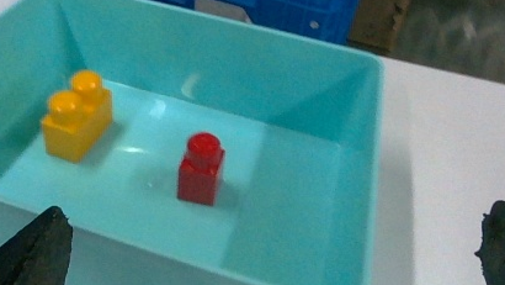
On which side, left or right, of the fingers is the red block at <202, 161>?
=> left
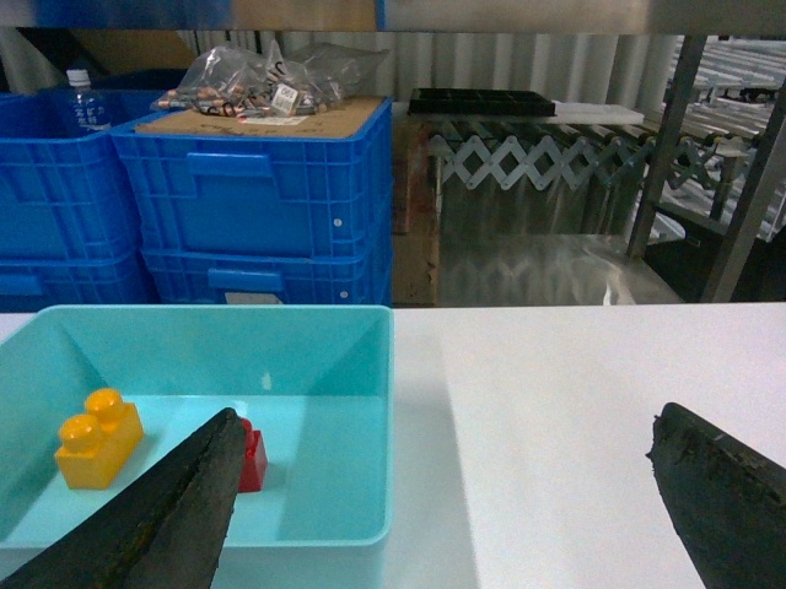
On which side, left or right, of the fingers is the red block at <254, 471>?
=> left
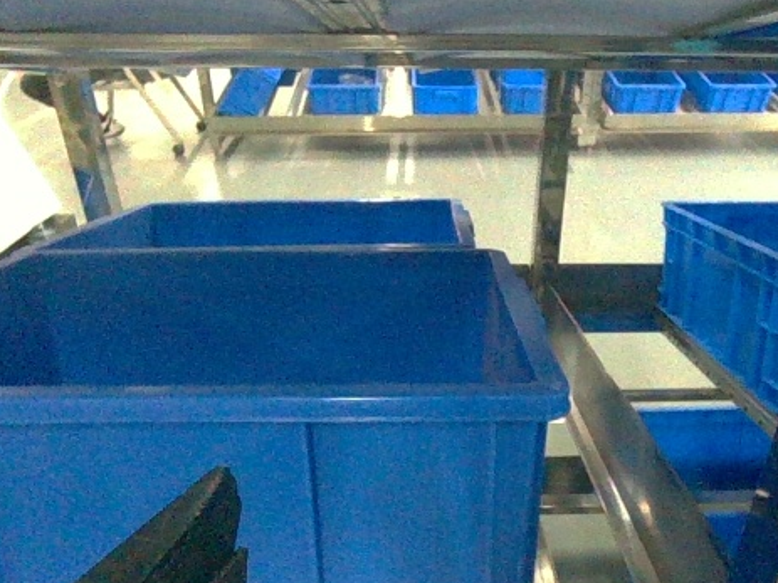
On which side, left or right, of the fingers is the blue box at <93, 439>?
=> left
